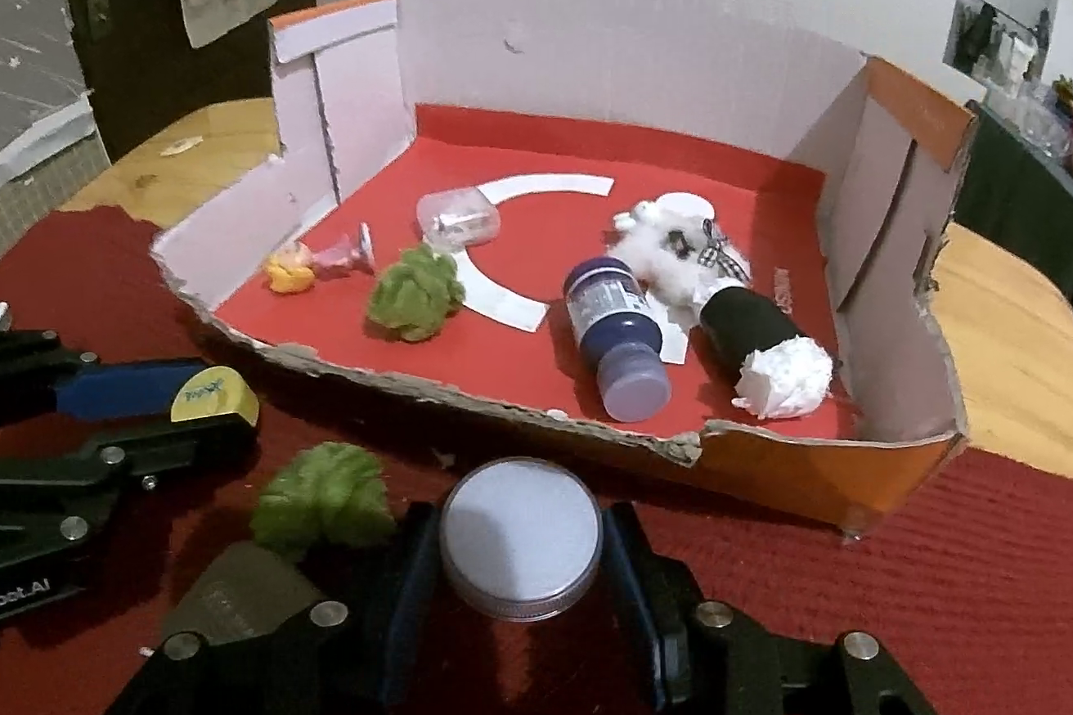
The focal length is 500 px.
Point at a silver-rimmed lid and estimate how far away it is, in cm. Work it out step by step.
Position in the image: (521, 538)
Edges: (439, 536), (602, 544)
Apparent size = sqrt((602 - 439)^2 + (544 - 536)^2) = 163 px
Physical size ≈ 3.5 cm
Distance = focal length * physical size / apparent size = 500 * 3.5 / 163 = 10.7 cm
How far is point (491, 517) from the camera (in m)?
0.11
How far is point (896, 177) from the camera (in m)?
0.15
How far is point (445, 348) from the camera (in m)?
0.18
